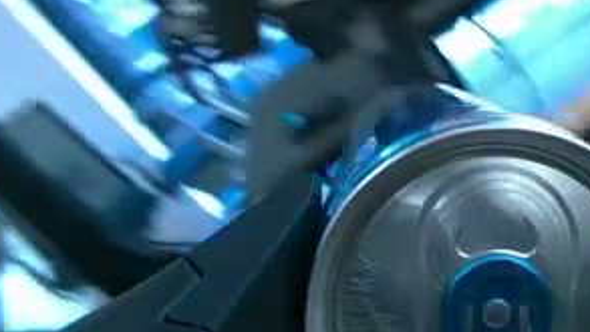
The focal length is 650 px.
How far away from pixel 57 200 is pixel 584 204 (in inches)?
25.74

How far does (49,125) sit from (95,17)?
2.284 feet

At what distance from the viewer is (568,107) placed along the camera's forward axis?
808mm

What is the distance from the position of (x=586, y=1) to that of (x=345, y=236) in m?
3.22

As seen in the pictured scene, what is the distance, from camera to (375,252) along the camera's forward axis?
0.09 metres

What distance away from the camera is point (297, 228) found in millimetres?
86

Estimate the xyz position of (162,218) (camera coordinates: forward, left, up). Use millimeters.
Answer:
(3417, 617, -241)

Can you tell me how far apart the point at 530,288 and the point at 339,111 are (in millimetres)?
1095

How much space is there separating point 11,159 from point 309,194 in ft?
2.05

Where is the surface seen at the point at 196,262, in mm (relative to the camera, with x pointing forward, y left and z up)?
(78, 10, -10)

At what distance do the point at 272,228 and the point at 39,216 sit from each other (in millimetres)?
643

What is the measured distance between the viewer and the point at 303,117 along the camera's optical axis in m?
1.22

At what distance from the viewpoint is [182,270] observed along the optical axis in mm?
76

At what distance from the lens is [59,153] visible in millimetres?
3301

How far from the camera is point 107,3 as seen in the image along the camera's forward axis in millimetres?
3587

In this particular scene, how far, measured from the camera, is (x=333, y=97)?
120.6 cm

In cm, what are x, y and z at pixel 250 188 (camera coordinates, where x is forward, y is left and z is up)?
(117.3, 7.0, -3.5)

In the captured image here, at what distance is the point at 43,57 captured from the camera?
11.399 feet
